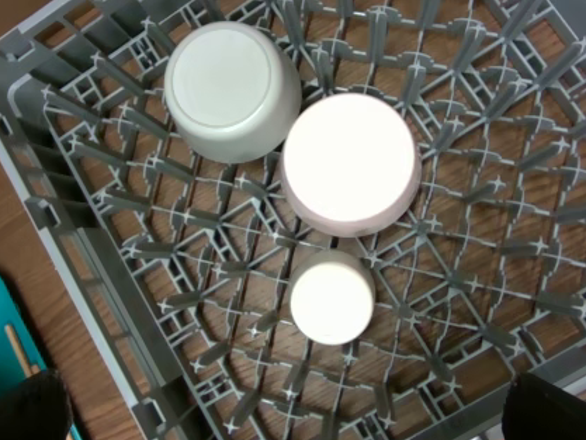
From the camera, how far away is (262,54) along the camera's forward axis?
1.174 feet

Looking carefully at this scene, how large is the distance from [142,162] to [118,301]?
0.474 feet

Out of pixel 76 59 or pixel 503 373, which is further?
pixel 76 59

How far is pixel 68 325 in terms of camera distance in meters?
0.464

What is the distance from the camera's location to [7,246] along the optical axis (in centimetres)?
48.1

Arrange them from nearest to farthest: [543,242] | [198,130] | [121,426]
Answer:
[198,130] → [543,242] → [121,426]

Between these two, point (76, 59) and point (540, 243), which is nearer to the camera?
point (540, 243)

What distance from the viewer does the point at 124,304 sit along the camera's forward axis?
0.400 meters

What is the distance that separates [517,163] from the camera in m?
0.407

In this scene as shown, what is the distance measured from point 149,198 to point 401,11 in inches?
11.88

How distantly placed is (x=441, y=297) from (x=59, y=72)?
422 millimetres

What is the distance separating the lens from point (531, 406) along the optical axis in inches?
3.34

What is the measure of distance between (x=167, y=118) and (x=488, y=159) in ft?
1.003

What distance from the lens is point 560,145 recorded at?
14.90 inches

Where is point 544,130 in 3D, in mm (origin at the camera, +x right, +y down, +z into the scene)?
(224, -80, 409)

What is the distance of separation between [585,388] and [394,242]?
0.183 m

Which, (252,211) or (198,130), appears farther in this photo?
(252,211)

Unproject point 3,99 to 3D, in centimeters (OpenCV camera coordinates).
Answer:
(-27.1, -11.3, 41.9)

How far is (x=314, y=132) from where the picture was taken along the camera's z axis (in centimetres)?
34.9

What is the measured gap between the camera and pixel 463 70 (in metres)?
0.416

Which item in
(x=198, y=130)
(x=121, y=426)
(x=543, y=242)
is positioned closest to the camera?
(x=198, y=130)

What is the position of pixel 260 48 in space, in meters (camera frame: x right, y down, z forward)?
(-0.026, -0.134, 0.359)

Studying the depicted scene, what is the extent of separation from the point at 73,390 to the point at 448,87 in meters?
0.473
